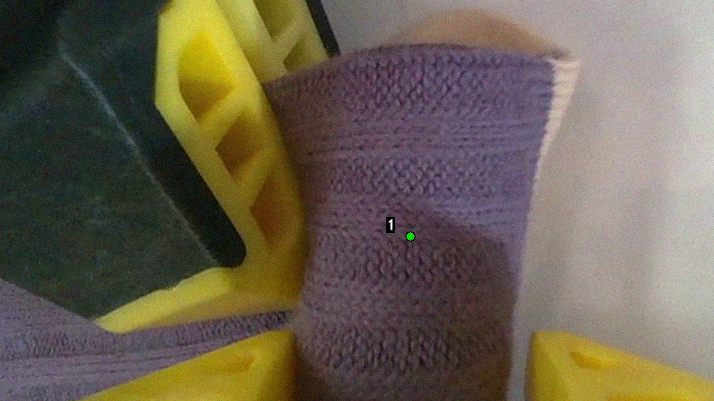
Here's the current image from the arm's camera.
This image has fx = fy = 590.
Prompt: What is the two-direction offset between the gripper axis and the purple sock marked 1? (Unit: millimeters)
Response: left: 1 millimeter, up: 25 millimeters

